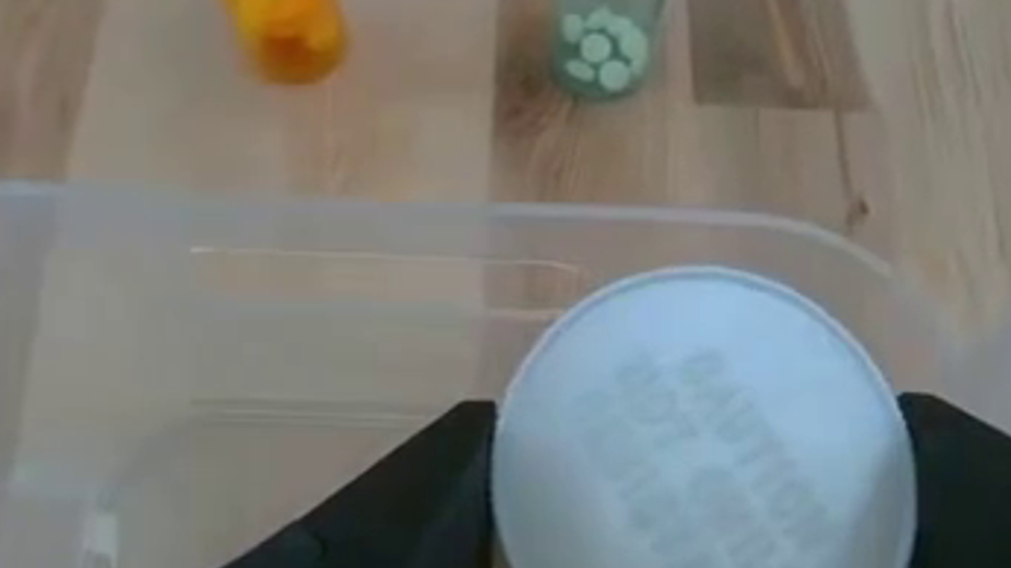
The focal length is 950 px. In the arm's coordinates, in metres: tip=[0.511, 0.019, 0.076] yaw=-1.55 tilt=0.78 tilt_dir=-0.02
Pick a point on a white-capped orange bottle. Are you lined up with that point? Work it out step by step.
White-capped orange bottle: at (704, 484)
Spot straight below the gripper: (662, 426)
Gap right in the image ~ 0.003 m
Gap up in the image ~ -0.009 m
Image right, in the arm's axes = (cos(yaw), sin(yaw)) = (cos(-1.55), sin(-1.55)) = (0.021, -1.000)
Image up, in the arm's axes = (-sin(yaw), cos(yaw)) = (1.000, 0.021)
Move = gap right * image right + gap up * image up = 0.003 * (0.021, -1.000) + (-0.009) * (1.000, 0.021) = (-0.009, -0.003) m
Target = tip + move = (0.511, 0.019) + (-0.009, -0.003) = (0.502, 0.016) m
Length of the move = sqrt((-0.009)**2 + (-0.003)**2) = 0.009 m
Lined up (within 0.02 m)? 0.009 < 0.02, so yes
